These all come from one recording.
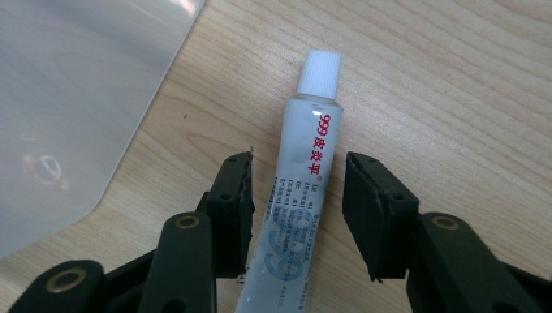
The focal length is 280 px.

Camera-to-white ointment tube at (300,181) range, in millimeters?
Around 105 millimeters

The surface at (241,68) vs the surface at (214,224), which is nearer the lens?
The surface at (214,224)

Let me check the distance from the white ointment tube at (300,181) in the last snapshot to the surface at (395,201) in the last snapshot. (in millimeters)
Around 41 millimeters

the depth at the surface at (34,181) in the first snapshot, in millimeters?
Around 128 millimeters

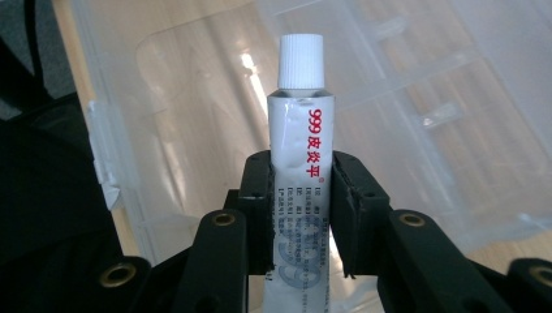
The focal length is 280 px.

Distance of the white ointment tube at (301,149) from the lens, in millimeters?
Around 90 millimeters

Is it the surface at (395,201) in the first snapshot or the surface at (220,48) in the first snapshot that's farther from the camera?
The surface at (220,48) in the first snapshot

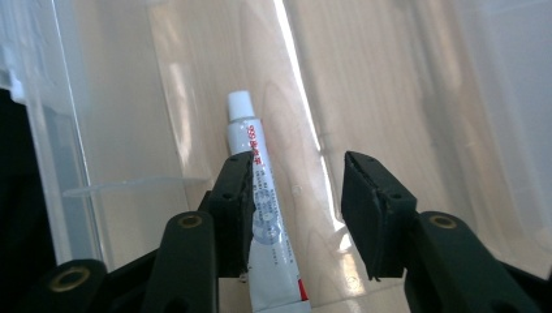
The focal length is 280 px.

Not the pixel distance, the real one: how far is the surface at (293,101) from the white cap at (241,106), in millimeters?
Around 36 millimeters

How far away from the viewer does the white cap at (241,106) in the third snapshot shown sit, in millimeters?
Around 169 millimeters

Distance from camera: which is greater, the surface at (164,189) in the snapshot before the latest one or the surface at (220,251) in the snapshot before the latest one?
The surface at (164,189) in the snapshot before the latest one

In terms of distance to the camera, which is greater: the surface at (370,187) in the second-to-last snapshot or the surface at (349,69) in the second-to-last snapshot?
The surface at (349,69) in the second-to-last snapshot

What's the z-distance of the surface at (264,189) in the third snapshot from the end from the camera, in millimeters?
Around 124 millimeters

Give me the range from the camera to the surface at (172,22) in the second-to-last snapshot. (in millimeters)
Around 322 millimeters

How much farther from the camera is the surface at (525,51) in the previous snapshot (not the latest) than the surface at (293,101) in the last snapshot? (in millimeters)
143 millimeters

